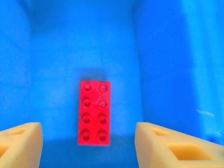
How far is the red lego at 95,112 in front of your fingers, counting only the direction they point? 9.0 centimetres.
